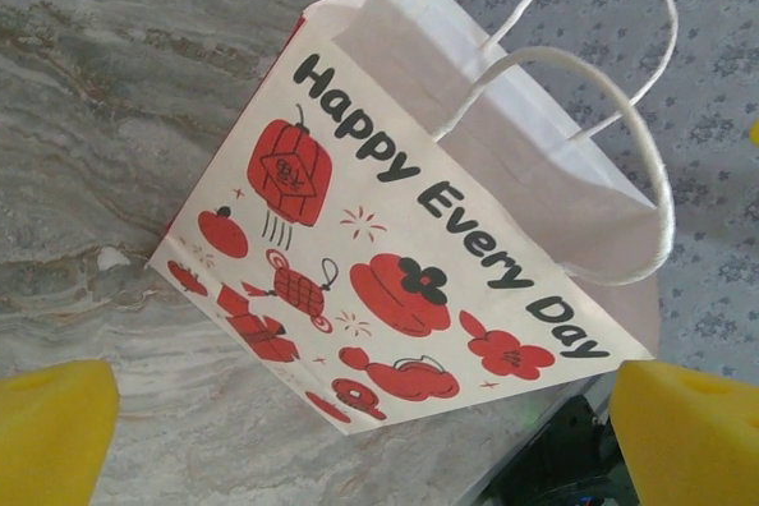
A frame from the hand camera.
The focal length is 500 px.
### By how much should the gripper move forward to bring its tips level with the bag located at [387, 263]? A rough figure will do.
6 inches

### pointing line of jaws within 1.2 inches of the bag located at [387, 263]
A: Yes
B: No
B

